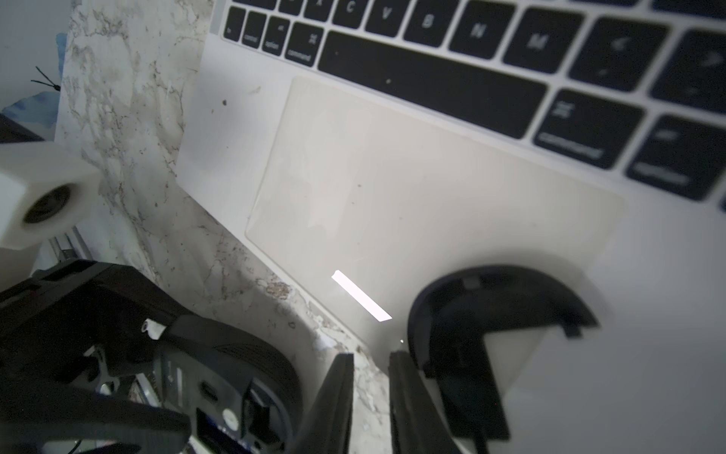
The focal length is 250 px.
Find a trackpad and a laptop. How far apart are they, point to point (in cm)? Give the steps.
Trackpad: pixel (389, 202), depth ≈ 10.1 cm
Laptop: pixel (409, 140), depth ≈ 9.7 cm
Offset across the image ≈ 2.3 cm
Depth offset = 10.1 - 9.7 = 0.4 cm
Straight-line distance = sqrt(offset across the image^2 + depth offset^2) = sqrt(2.3^2 + 0.4^2) = 2.3 cm
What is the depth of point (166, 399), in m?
0.14
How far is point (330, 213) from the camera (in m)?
0.12
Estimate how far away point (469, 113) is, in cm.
8.6
